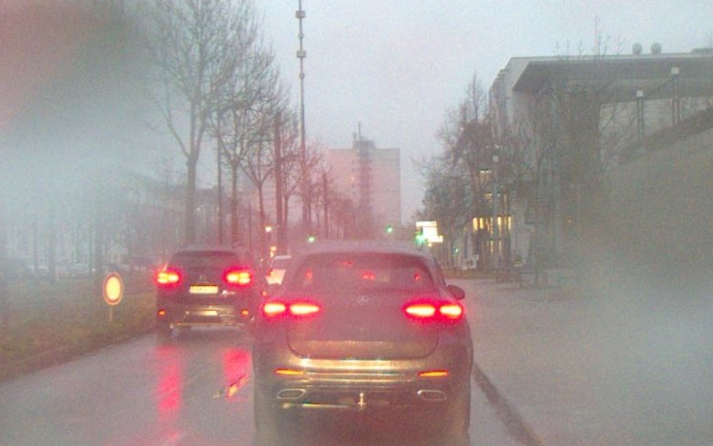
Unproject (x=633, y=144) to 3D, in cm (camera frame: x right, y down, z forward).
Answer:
(944, -255, 4896)

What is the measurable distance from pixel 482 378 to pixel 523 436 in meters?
0.54

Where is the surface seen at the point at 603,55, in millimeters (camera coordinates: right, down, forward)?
(7432, -4793, 43434)

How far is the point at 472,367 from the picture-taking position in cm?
1136

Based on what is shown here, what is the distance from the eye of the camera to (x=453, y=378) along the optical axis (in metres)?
11.3

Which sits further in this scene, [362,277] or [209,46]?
[209,46]

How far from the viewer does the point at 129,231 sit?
2835 centimetres

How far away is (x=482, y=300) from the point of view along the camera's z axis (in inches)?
448

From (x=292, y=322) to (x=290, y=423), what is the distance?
29.8 inches

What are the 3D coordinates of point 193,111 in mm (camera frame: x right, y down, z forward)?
(-4905, -3218, 43628)

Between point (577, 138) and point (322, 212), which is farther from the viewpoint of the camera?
point (577, 138)

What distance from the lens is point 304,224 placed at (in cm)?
1141

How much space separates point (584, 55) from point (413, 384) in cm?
3340

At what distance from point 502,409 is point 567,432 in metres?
0.86

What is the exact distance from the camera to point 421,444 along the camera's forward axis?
11330mm

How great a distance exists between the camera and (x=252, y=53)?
150ft

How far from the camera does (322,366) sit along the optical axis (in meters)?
11.4

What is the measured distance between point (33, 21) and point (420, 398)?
10567 millimetres

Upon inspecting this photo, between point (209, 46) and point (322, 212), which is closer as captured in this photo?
point (322, 212)

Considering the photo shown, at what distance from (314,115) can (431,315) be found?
1.76m

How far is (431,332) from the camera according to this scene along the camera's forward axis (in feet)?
37.3
